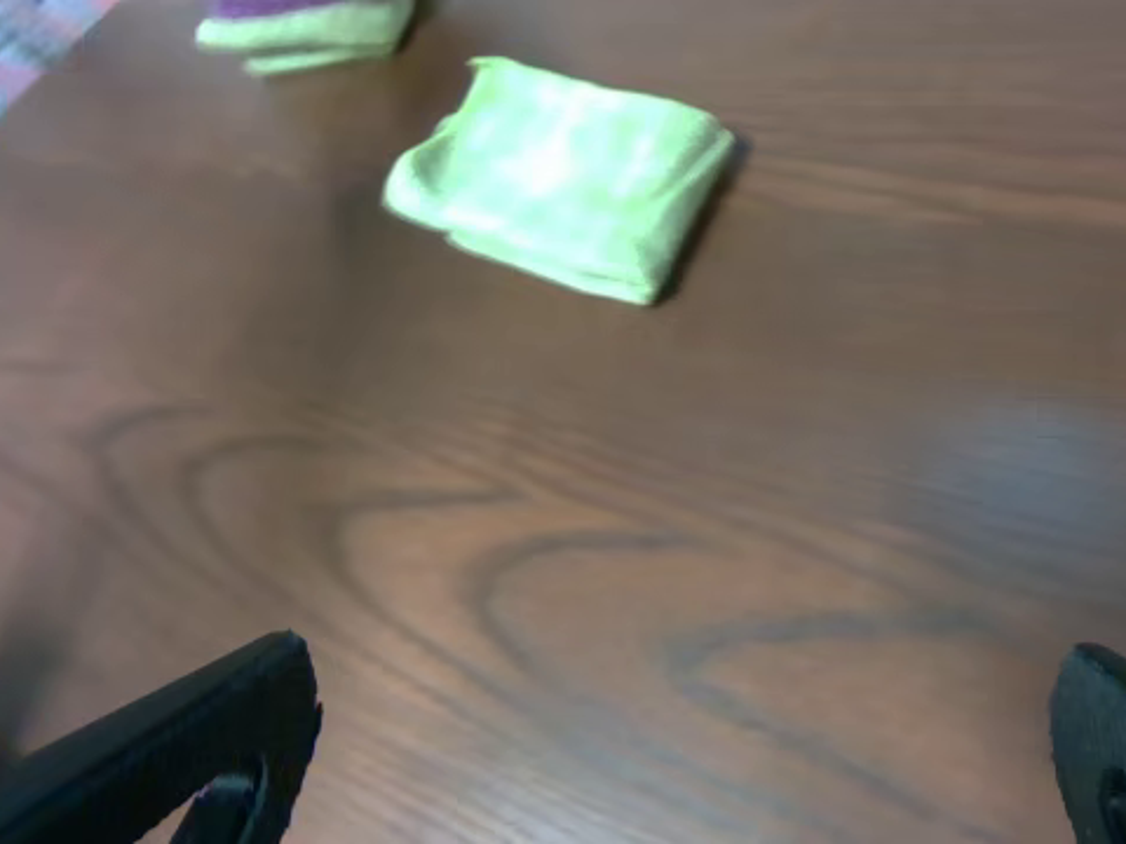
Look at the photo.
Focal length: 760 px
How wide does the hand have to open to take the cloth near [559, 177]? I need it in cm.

10.5 cm

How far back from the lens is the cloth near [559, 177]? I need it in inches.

15.3 in

